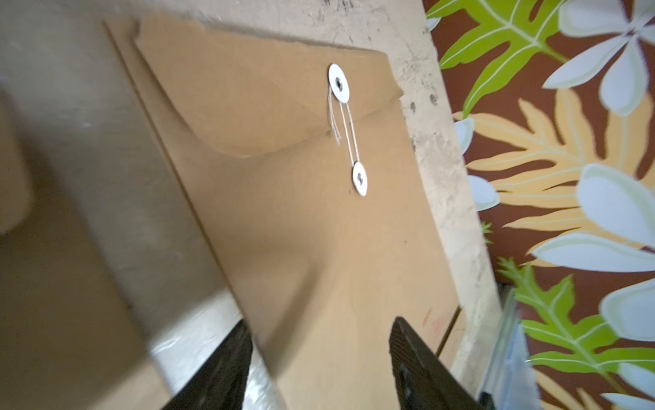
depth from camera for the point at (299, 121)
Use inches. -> Maybe 6.0 in.
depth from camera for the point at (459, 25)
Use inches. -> Maybe 14.3 in.
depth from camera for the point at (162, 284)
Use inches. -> Maybe 4.3 in.
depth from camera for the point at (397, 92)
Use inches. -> Maybe 9.7 in.
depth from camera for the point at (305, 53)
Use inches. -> Maybe 6.4 in.
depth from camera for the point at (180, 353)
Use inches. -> Maybe 4.4 in.
